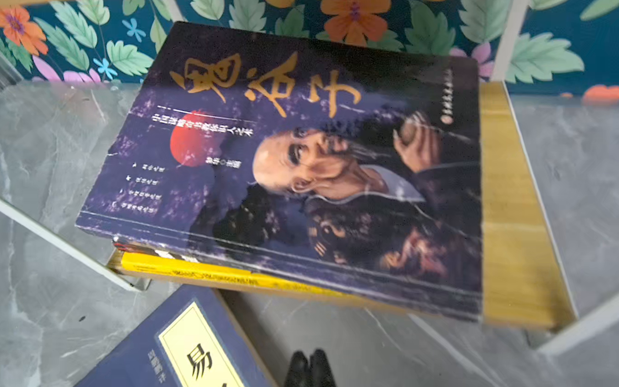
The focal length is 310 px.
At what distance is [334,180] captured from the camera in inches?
6.42

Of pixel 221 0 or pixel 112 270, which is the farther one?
pixel 221 0

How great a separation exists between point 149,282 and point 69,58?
0.42 m

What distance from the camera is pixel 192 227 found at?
6.36 inches

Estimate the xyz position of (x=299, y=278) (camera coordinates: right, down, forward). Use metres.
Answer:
(-0.004, 0.037, 0.142)

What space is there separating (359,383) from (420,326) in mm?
52

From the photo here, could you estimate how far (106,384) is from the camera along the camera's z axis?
0.20 metres

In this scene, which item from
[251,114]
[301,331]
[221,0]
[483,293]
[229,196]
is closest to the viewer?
[483,293]

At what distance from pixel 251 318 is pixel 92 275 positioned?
0.491ft

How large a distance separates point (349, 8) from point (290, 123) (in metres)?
0.20

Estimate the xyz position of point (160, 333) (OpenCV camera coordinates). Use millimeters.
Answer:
(-101, 89, 210)

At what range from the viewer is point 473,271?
131 mm

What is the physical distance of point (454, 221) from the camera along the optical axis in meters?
0.14

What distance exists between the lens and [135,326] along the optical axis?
9.17 inches

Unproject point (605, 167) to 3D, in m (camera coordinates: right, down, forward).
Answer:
(0.240, -0.020, 0.253)

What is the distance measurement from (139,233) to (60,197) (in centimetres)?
23.6

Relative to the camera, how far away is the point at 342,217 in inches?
6.00

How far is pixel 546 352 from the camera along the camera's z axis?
185 mm

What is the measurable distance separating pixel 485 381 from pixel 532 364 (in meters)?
0.03

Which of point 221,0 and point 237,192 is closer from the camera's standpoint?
point 237,192

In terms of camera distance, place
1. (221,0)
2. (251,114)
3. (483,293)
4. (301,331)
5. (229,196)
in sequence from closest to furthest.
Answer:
(483,293)
(229,196)
(251,114)
(301,331)
(221,0)

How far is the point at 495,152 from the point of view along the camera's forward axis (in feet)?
0.74

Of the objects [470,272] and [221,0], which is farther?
[221,0]
